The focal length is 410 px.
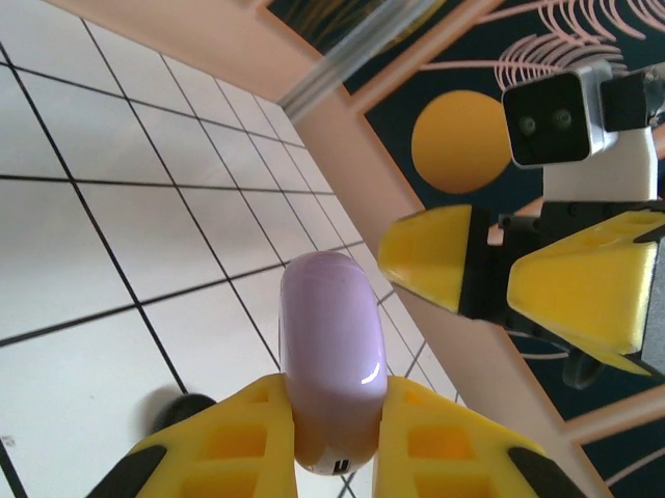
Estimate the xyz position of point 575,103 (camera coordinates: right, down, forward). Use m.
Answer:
(0.108, -0.065, 0.179)

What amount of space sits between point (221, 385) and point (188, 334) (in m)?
0.043

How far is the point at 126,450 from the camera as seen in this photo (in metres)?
0.216

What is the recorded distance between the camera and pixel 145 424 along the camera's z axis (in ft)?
0.762

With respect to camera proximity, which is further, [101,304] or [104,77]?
[104,77]

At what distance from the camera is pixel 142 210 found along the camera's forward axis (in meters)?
0.325

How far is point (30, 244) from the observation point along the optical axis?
235 millimetres

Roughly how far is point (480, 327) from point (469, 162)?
29.5 centimetres

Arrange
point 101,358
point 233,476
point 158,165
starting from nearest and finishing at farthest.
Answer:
point 233,476
point 101,358
point 158,165

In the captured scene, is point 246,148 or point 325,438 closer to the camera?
point 325,438

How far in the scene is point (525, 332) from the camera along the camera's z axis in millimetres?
209

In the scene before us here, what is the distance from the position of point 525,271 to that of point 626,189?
0.328 feet

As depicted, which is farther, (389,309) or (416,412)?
(389,309)

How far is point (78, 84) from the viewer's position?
1.127 ft

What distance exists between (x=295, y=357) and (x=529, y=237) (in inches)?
7.33

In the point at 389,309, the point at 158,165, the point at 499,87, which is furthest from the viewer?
the point at 499,87

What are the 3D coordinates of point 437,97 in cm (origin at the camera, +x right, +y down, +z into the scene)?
(19.1, -27.5, 72.9)

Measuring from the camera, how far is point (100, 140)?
12.92 inches

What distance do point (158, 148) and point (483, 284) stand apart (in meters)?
0.315

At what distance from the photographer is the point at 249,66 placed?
26.18 inches

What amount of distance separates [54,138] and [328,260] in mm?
295

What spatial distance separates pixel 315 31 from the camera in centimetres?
67.8

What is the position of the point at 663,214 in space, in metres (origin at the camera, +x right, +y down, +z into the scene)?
(0.119, -0.013, 0.146)
